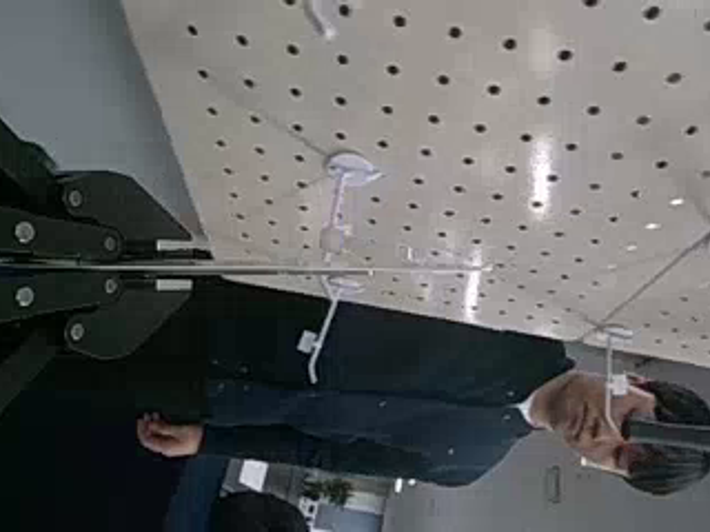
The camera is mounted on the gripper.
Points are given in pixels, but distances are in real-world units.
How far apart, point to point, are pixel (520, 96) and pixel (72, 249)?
Around 24.2 centimetres

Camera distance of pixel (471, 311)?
Around 49.6 centimetres

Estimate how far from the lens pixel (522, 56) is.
Around 24.7 centimetres

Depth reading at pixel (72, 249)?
Around 10.2 centimetres

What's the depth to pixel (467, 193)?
Around 34.5 centimetres

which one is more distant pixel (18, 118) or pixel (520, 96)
Pixel (18, 118)

